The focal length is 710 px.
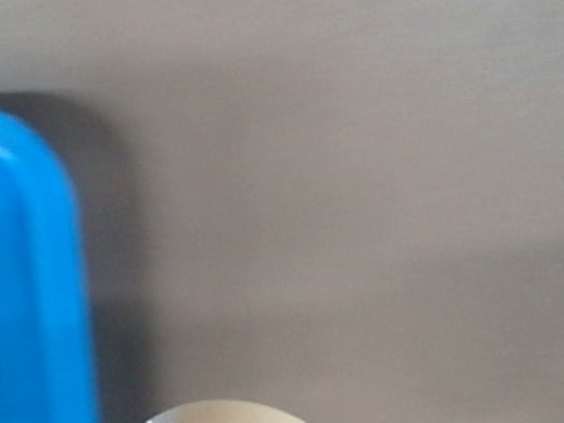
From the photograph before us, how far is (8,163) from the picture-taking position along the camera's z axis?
227 millimetres

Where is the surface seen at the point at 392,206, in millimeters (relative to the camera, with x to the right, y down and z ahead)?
(41, -2, 263)

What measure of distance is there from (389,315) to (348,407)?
42 millimetres

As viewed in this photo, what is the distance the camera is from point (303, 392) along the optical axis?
28.2cm

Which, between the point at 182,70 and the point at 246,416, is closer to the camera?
the point at 246,416

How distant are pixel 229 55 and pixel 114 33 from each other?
0.041m

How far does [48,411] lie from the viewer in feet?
0.919

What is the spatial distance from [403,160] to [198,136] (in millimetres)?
75

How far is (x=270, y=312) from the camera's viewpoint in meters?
0.274

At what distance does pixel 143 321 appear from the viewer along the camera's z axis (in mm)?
275

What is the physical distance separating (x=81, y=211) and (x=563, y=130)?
17.8 cm

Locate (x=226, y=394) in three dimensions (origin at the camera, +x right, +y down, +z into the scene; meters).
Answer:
(-0.023, 0.074, 0.282)

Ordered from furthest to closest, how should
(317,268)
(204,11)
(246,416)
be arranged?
(317,268) → (204,11) → (246,416)

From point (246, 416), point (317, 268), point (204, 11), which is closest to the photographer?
point (246, 416)

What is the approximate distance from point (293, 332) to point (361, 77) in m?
0.100

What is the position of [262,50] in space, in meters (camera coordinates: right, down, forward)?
(-0.007, -0.056, 0.251)

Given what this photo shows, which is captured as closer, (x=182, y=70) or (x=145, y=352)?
(x=182, y=70)

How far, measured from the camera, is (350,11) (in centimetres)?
24.7

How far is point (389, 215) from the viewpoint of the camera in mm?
264

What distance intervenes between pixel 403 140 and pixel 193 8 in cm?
8.7

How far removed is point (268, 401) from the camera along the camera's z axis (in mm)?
283

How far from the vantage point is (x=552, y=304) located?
271 millimetres

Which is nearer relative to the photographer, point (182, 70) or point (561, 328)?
point (182, 70)
